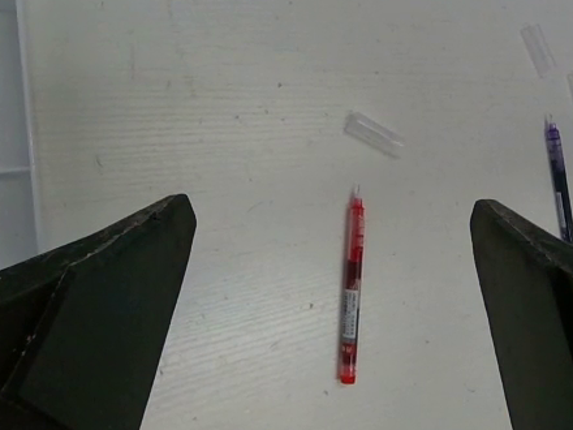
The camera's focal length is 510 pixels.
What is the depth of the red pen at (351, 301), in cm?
32.0
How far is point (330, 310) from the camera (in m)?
0.32
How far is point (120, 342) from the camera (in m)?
0.10
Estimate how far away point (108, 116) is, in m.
0.27
